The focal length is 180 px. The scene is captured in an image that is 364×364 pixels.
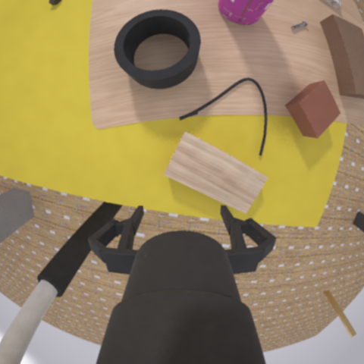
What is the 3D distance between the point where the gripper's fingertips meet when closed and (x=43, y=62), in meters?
0.338

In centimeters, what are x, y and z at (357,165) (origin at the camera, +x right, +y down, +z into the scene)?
(168.5, -15.7, 108.1)

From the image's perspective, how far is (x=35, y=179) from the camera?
0.250 m

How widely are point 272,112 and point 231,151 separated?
0.085 metres

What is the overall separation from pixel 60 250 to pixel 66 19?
593 millimetres

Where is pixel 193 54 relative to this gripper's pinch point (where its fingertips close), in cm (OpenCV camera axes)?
(1.3, -16.6, -3.2)

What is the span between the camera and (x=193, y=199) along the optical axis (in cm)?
25.7

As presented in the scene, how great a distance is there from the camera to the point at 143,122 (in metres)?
0.223

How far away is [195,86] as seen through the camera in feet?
0.678

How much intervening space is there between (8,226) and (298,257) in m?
2.699

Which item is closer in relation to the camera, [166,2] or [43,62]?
[166,2]

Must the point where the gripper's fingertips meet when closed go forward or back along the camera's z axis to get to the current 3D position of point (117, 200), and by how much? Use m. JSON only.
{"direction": "forward", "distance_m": 0.073}

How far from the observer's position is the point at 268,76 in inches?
7.78

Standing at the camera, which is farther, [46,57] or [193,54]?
[46,57]

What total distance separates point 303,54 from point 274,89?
9.7 centimetres

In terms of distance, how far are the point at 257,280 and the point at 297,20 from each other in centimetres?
189.7

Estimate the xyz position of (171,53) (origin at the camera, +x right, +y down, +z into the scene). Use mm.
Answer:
(-14, -173, 192)

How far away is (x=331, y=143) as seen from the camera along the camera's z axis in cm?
22.4

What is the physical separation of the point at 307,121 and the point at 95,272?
1.923 meters

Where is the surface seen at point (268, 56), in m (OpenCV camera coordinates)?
(0.126, -0.184, 0.187)

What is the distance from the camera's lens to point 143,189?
25.3 centimetres

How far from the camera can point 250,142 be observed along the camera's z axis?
229 millimetres

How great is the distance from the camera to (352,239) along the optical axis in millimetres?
1354
